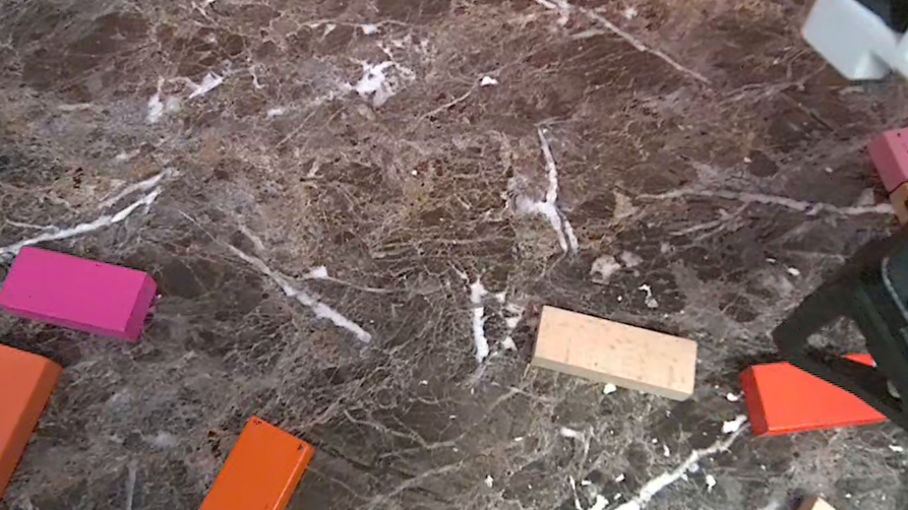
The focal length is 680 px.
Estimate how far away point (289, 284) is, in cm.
33.5
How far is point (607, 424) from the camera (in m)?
0.322
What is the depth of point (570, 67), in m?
0.395
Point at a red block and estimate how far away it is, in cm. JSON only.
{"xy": [791, 400], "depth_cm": 31.6}
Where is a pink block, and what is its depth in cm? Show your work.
Location: (65, 291)
Opposite edges: (7, 278), (148, 309)
Apparent size = √((148 − 7)² + (309 − 278)²) = 144 px
Real size ≈ 6.5 cm
Depth = focal length × real size ÷ apparent size = 680 × 6.5 ÷ 144 = 30.7 cm
